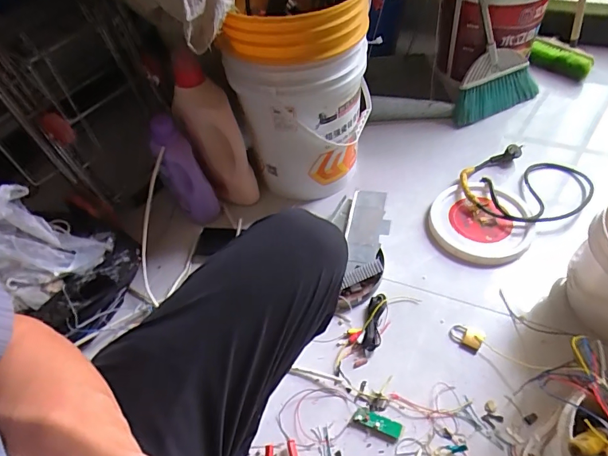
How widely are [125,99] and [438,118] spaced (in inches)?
33.32

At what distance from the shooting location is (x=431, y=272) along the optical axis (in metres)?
0.918

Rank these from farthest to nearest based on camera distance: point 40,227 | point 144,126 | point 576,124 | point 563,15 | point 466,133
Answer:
point 576,124, point 563,15, point 466,133, point 144,126, point 40,227

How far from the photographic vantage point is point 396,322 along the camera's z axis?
2.764ft

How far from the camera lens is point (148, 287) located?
0.915m

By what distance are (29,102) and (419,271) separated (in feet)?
2.764

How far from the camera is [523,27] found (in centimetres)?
116.3

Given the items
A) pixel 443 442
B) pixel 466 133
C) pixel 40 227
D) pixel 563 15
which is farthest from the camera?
pixel 563 15

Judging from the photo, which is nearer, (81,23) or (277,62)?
(277,62)

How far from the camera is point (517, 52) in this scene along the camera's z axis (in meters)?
1.258

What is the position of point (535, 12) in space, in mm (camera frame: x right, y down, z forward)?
(631, -587, 1142)

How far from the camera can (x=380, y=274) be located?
2.937ft

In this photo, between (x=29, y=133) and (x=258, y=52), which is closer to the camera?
(x=258, y=52)

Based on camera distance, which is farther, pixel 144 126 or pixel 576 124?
pixel 576 124

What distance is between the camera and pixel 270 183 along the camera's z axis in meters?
1.066

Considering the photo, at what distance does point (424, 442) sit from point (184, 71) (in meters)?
0.807

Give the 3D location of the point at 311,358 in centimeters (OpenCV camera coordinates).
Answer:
(1.5, 25.0, 81.5)

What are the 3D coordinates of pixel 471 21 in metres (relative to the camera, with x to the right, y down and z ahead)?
(0.506, -0.622, 1.267)

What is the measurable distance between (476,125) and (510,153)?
184mm

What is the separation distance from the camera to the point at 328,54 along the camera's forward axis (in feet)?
2.580

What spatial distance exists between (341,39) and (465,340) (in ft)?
1.997

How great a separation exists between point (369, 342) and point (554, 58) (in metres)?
1.181

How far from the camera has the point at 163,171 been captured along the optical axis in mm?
955
